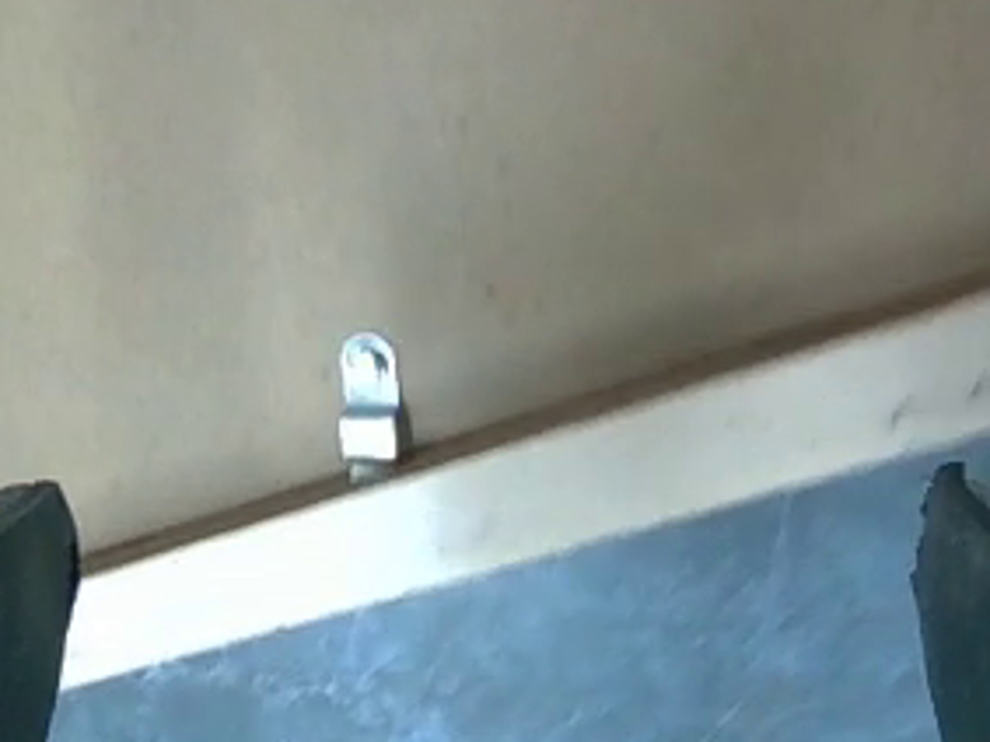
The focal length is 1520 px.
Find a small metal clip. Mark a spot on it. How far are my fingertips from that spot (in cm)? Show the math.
Where the fingertips would meet: at (490, 515), depth ≈ 15.0 cm
Small metal clip: at (376, 428), depth ≈ 19.6 cm
Forward = object depth − fingertip depth = 19.6 − 15.0 = 4.6 cm
Right of the fingertips ≈ -1.5 cm
Down from the fingertips ≈ -0.6 cm
Straight-line distance = √(forward² + right² + down²) = √(4.6² + (-1.5)² + (-0.6)²) = 4.9 cm
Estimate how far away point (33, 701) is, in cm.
13.5
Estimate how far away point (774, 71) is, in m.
0.173
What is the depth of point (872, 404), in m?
0.168
